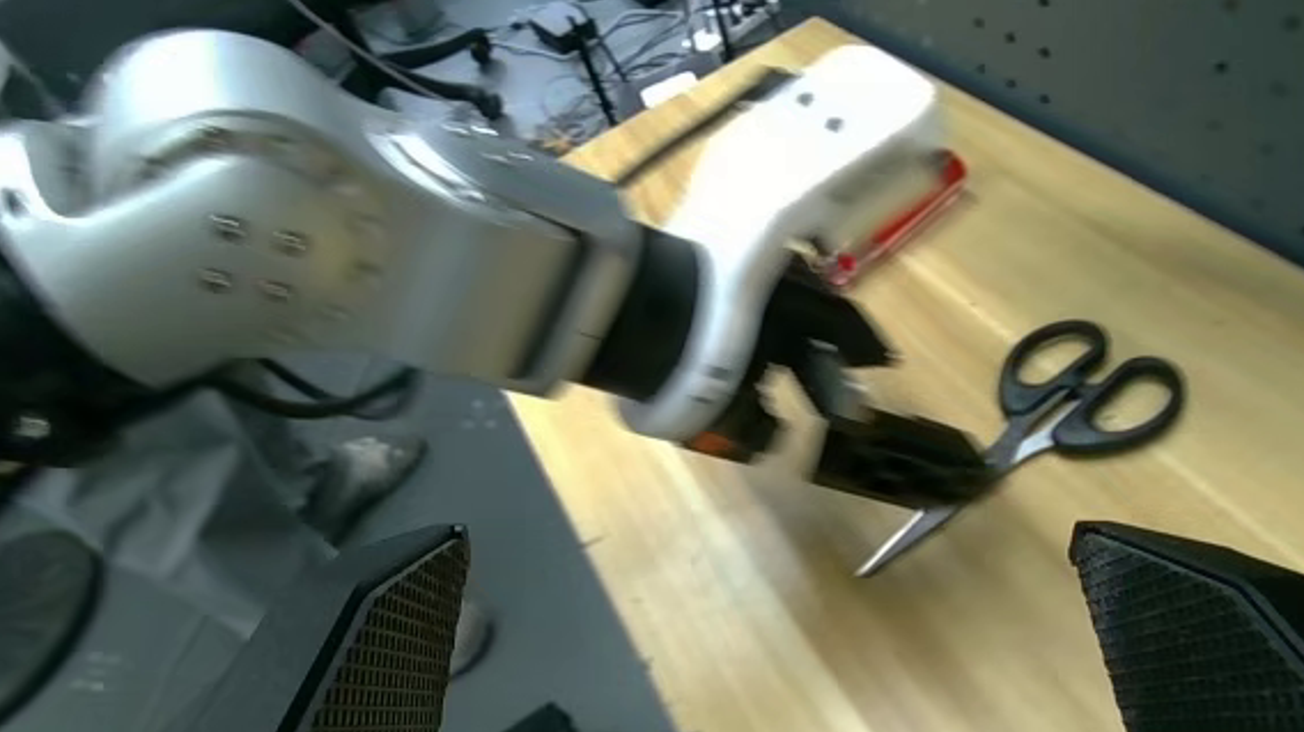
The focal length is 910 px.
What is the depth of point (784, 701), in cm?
30.5
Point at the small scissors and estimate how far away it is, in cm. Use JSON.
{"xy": [1041, 427], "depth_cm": 33.7}
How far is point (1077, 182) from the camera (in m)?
0.41
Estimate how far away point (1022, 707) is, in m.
0.28
